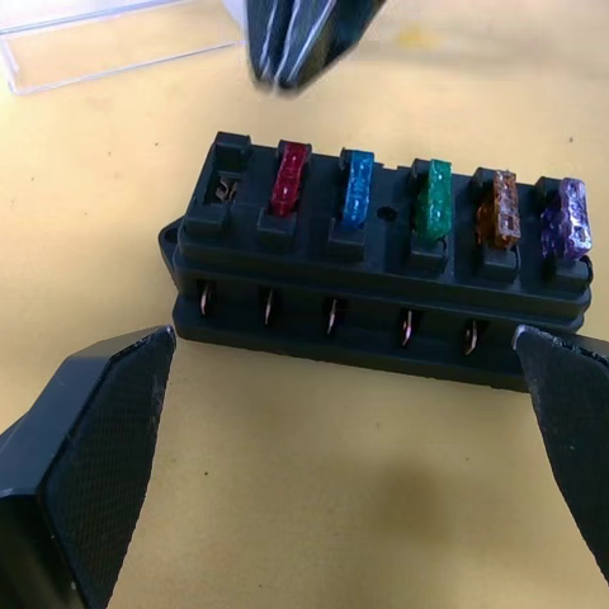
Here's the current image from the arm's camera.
Considering only width, is the black oblong fuse box located at (302, 254) narrow enough to pass between fingers opened to 7 cm?
Answer:
yep
Toward the red fuse located at (296, 152), does the black oblong fuse box located at (302, 254) need to move up or down in the image?
Answer:
up
